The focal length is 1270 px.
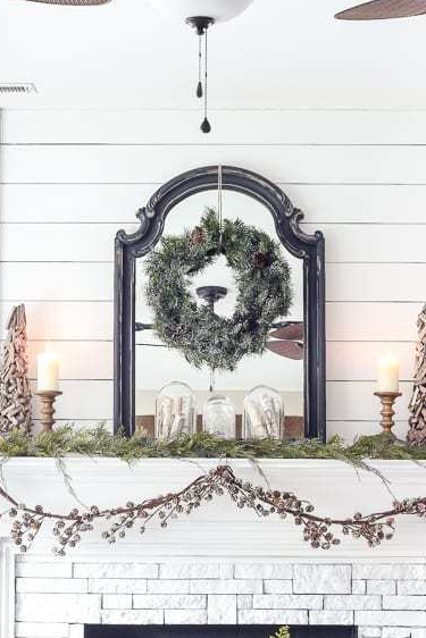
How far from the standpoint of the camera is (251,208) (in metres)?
5.06

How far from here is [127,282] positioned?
5003 mm

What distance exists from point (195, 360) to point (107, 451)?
20.7 inches

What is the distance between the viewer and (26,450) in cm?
469

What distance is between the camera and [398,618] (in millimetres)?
4795

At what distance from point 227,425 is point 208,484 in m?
0.31

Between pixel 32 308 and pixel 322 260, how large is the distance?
1159 mm

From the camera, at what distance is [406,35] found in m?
4.35

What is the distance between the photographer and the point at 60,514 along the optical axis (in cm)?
475

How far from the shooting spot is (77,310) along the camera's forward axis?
5.05m

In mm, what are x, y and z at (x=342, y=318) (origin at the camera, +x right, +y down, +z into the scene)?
(511, -2, 5019)

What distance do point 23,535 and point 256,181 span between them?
165 cm

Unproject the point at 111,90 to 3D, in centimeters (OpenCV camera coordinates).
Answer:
(-39, -89, 503)

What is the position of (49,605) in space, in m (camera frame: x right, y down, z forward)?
(-0.63, 1.11, 4.83)

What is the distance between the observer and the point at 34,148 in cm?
514

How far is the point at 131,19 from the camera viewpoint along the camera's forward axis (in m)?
4.24

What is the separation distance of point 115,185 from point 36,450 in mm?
1128

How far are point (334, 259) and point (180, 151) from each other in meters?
0.75
